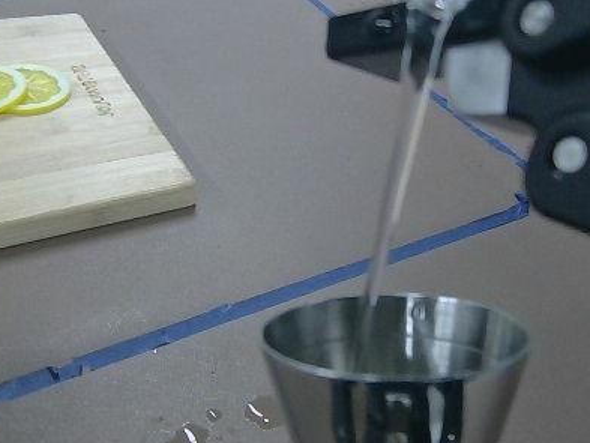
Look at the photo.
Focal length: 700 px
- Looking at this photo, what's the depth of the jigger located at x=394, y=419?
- I'd estimate 11.5 centimeters.
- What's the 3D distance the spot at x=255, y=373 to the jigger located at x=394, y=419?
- Looks like 22.2 centimeters.
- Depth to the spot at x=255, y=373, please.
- The depth is 33.1 centimeters.
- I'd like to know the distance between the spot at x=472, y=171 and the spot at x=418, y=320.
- Roughly 34.8 centimeters in a straight line.
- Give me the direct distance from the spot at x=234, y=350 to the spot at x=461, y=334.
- Straight line: 19.9 centimeters.
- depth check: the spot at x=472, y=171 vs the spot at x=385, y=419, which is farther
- That would be the spot at x=472, y=171.
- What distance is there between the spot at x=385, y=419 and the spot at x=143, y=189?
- The distance is about 30.6 centimeters.
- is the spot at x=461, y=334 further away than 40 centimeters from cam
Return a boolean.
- false
